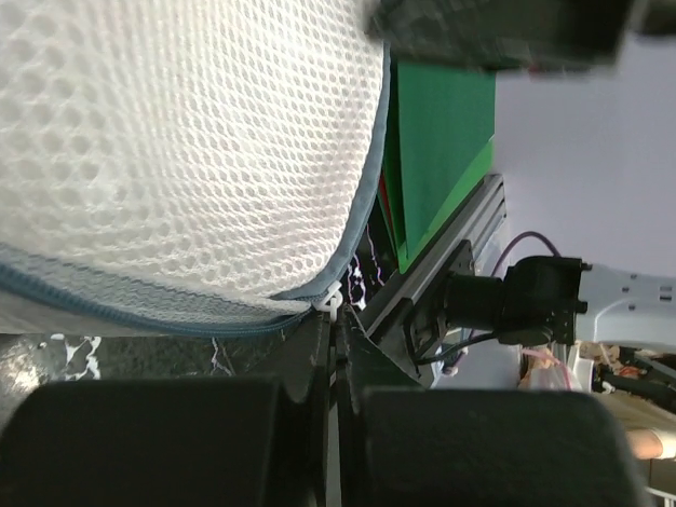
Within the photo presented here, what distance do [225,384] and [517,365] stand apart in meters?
0.93

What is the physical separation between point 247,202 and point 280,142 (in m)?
0.03

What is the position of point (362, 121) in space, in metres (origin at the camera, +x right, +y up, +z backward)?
(0.009, 0.051, -0.163)

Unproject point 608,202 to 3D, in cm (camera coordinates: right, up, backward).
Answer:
(42.1, 8.0, -64.7)

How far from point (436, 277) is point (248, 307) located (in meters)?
0.38

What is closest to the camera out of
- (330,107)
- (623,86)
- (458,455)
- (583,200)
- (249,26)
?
(458,455)

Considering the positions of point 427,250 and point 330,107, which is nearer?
point 330,107

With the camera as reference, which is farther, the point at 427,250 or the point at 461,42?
the point at 427,250

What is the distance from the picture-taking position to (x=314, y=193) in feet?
0.50

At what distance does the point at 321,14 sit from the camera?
0.14 m

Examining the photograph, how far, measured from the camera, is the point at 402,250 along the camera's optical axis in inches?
16.07

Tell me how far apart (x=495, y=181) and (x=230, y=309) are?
65.3 centimetres

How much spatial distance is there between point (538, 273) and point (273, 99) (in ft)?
1.18

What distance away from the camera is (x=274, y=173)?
140mm

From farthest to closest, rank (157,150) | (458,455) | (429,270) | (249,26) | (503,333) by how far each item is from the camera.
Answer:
(429,270) > (503,333) > (249,26) > (157,150) > (458,455)

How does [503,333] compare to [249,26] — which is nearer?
[249,26]

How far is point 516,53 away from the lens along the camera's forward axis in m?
0.14

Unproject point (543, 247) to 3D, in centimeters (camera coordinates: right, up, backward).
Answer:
(36.3, 1.0, -73.8)

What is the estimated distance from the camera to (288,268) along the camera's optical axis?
13.6cm

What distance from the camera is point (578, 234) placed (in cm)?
69.5

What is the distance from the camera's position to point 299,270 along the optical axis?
137mm

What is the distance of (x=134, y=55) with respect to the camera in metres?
0.10

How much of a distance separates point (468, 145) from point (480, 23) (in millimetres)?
390
